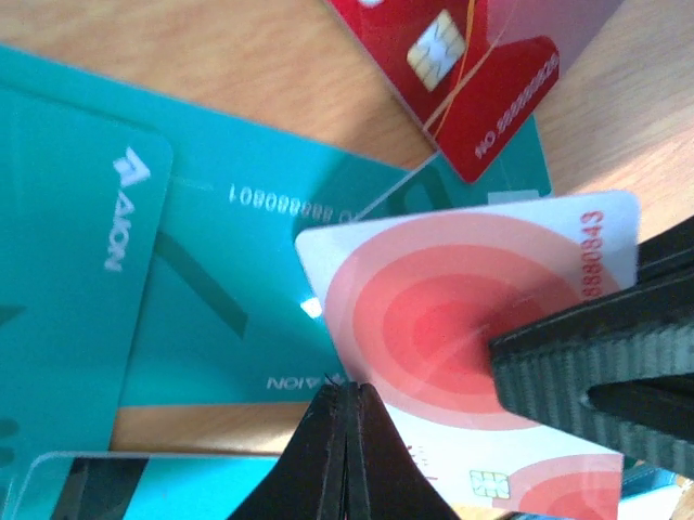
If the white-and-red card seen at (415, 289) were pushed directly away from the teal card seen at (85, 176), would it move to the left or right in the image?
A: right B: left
A
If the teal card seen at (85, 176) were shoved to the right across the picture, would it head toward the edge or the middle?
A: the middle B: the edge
A
